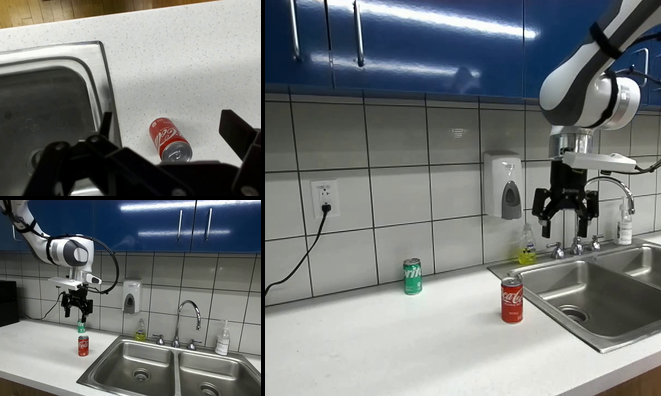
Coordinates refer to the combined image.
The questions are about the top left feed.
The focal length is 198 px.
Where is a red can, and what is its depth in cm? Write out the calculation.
Position in the image: (168, 135)
Endpoints: (155, 147), (182, 135)
Size in pixels = sqrt((182 - 155)^2 + (147 - 135)^2) = 30 px
Actual size ≈ 5.3 cm
Distance = focal length * actual size / size in pixels = 198 * 5.3 / 30 = 35.0 cm
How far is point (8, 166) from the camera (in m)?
0.57
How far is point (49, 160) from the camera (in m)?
0.10
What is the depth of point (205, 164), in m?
0.09
